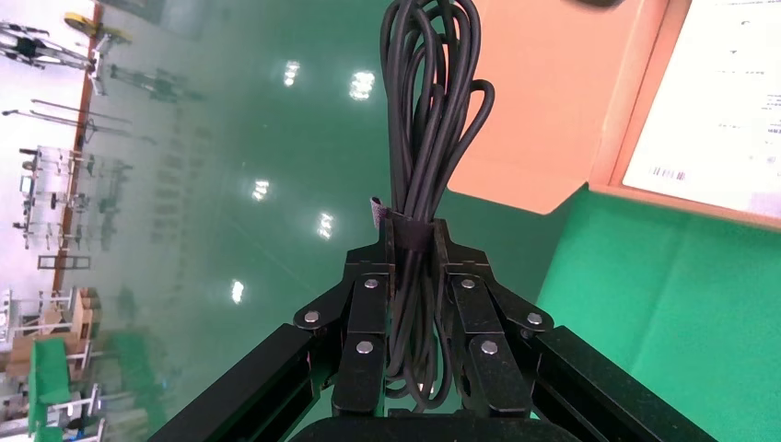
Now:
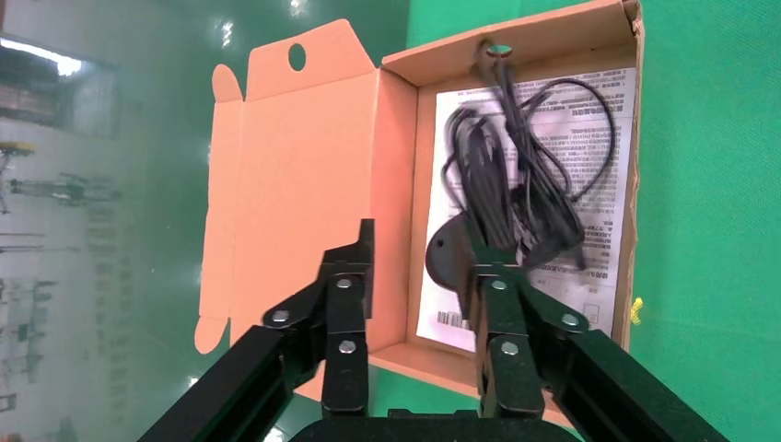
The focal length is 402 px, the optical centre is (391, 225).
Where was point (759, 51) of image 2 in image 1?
out of view
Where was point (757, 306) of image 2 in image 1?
out of view
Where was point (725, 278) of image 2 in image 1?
out of view
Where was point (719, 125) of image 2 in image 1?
out of view
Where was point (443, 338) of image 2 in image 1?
[653, 182]
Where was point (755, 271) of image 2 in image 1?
out of view
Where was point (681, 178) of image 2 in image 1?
out of view
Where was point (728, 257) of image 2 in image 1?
out of view
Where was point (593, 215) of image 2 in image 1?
out of view
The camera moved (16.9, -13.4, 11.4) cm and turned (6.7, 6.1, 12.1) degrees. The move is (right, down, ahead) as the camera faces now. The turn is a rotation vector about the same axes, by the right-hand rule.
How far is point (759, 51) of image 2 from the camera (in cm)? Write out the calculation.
In image 1: out of view, so can't triangulate
Depth by eye ~ 20.4 cm
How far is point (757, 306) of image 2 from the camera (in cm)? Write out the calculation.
In image 1: out of view, so can't triangulate
Depth by eye ~ 20.3 cm
